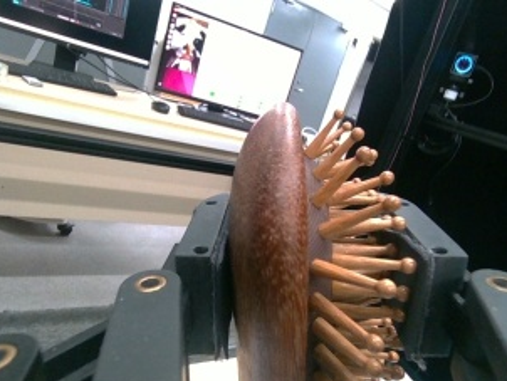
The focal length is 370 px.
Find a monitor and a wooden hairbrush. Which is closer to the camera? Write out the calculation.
Monitor: pixel (229, 67), depth ≈ 160.9 cm
Wooden hairbrush: pixel (318, 289), depth ≈ 8.6 cm
Depths: 8.6 < 160.9
Closer: wooden hairbrush
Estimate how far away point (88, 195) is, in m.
1.273
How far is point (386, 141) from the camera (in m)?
1.350
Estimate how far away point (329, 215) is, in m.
0.101
